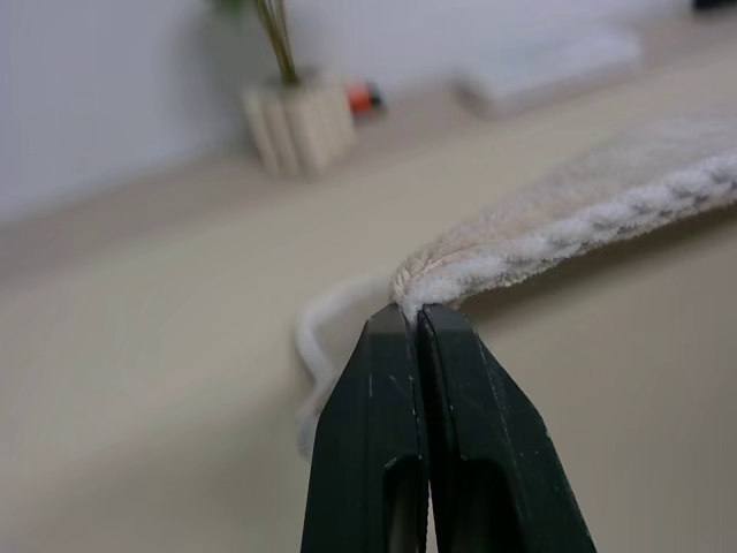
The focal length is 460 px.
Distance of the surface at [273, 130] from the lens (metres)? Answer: 0.461 m
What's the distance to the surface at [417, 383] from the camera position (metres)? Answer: 0.071 m
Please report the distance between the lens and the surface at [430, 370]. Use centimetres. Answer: 7.4 cm
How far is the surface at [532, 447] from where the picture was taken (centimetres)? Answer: 6.1 cm
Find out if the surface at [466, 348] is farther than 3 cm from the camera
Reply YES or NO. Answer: YES
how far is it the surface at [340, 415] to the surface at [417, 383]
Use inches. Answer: 0.5 in
